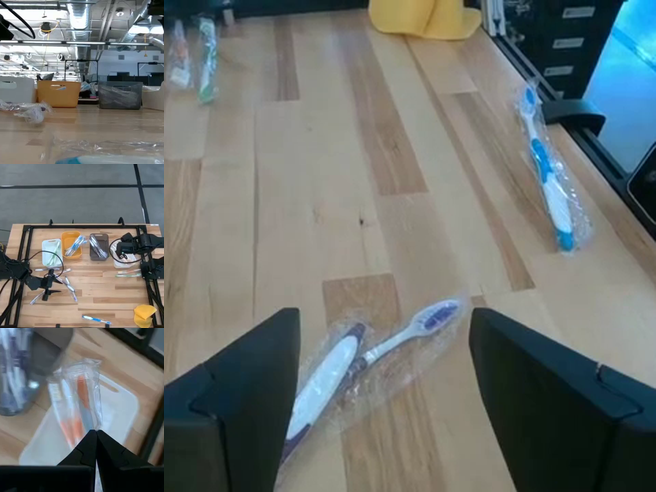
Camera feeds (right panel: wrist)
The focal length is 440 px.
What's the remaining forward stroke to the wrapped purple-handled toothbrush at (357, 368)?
4.3 inches ahead.
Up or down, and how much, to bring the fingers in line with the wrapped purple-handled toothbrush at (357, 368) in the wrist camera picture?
Go 3.5 inches down.
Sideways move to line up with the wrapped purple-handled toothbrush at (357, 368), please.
Looks like 0.3 inches left.
